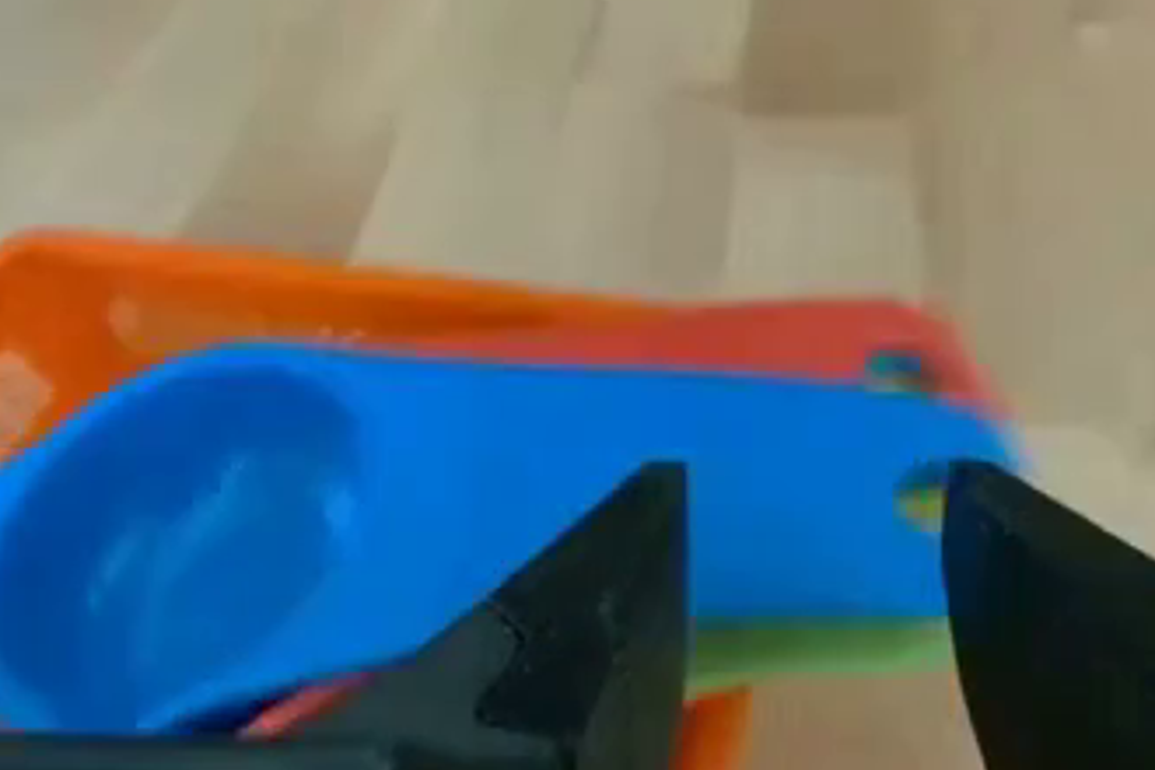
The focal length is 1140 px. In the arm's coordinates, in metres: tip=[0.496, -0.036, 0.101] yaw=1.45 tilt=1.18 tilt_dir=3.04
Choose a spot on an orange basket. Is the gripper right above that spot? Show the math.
Orange basket: at (71, 309)
Spot straight below the gripper: (812, 612)
Offset right in the picture ≈ -0.131 m
Offset up in the picture ≈ 0.086 m
Picture right, in the arm's axes = (cos(yaw), sin(yaw)) = (cos(1.45), sin(1.45)) = (0.121, 0.993)
Picture up, in the arm's axes = (-sin(yaw), cos(yaw)) = (-0.993, 0.121)
Move = offset right × picture right + offset up × picture up = -0.131 × (0.121, 0.993) + 0.086 × (-0.993, 0.121) = (-0.101, -0.120) m
Goal = tip + move = (0.496, -0.036) + (-0.101, -0.120) = (0.395, -0.156) m
Length of the move = √((-0.101)² + (-0.120)²) = 0.157 m
Lined up (within 0.02 m)? 0.157 ≥ 0.02, so no
